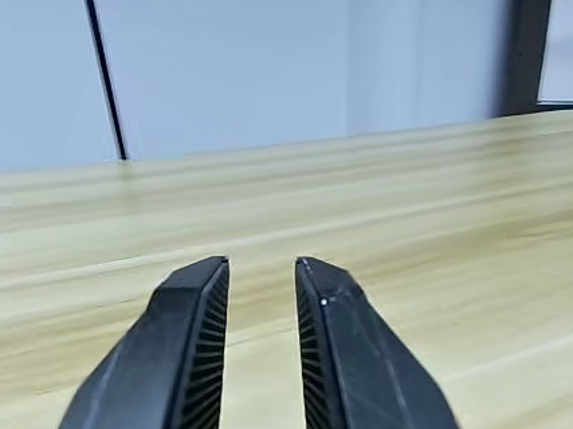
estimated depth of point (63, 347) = 20.0 cm
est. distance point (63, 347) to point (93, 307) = 3.9 cm
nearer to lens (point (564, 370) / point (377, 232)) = point (564, 370)
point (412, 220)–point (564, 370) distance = 20.1 cm
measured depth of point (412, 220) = 36.1 cm
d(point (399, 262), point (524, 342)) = 10.0 cm
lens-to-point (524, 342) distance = 18.8 cm
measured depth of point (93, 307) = 23.7 cm
